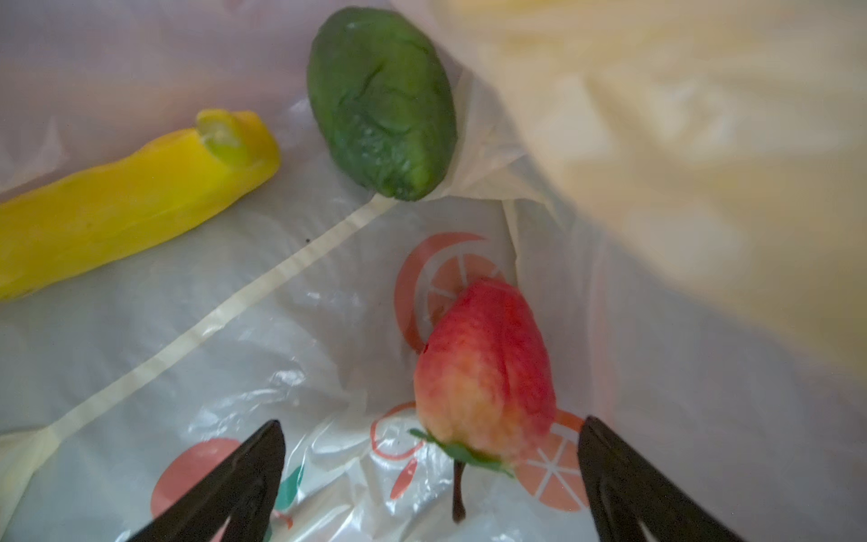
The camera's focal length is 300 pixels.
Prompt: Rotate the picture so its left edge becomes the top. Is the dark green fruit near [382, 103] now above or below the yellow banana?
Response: below

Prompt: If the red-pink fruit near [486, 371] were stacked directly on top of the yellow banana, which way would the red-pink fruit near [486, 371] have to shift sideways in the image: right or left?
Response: left

